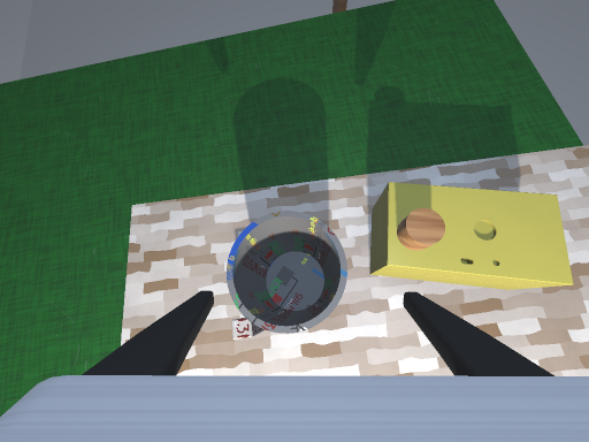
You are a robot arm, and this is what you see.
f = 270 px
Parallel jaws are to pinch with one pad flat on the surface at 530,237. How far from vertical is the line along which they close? 0°
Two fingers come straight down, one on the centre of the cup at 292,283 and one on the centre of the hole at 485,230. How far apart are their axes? 16 centimetres
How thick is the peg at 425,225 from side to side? 3 centimetres
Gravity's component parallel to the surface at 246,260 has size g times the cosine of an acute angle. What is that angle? 3°
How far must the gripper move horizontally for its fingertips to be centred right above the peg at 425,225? 10 centimetres
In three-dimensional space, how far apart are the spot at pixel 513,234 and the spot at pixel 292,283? 20 centimetres
